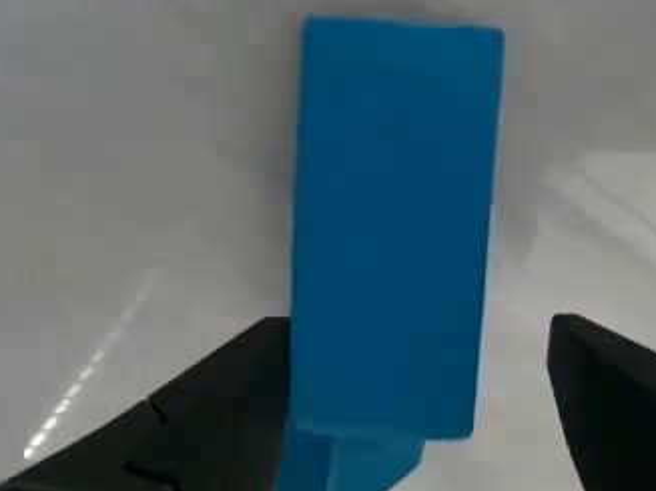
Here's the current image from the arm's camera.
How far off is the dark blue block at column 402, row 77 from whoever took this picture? 94 millimeters
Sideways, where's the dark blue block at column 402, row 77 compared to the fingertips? left: 6 millimeters
